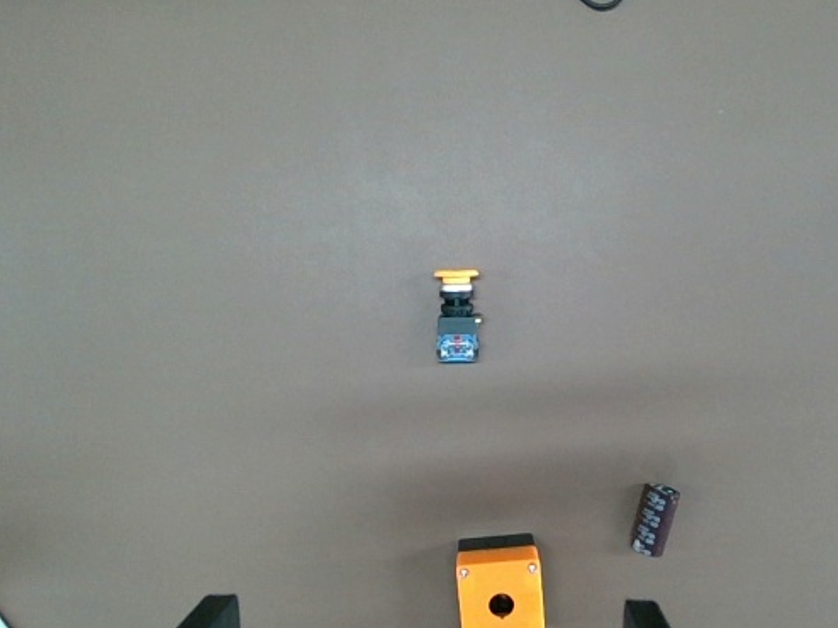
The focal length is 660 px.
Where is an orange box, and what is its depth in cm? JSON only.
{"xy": [501, 594], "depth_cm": 57.4}
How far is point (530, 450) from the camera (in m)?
0.610
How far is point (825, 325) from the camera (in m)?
0.597
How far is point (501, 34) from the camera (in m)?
0.558
